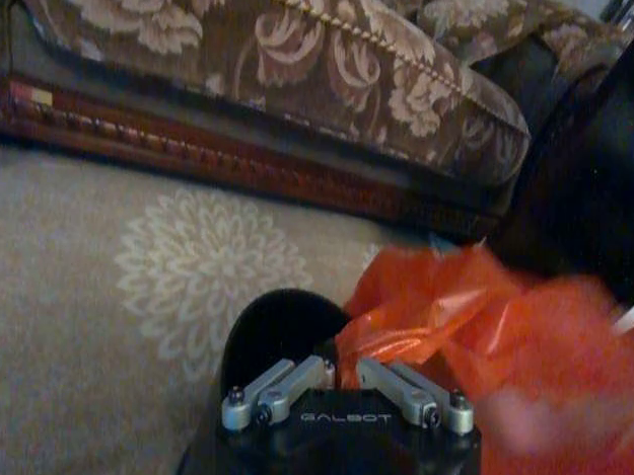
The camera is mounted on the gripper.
the bin at [279, 329] z distance from camera (millimetres)	462
the point at [499, 23] z distance from camera (millimetres)	1132
the point at [150, 169] z distance from camera (millimetres)	822
the point at [178, 213] z distance from camera (millimetres)	784
the point at [346, 287] z distance from camera (millimetres)	920
the point at [398, 46] z distance from camera (millimetres)	739
the point at [448, 181] camera range (millimetres)	1133
distance camera to the point at [168, 141] (millimetres)	716
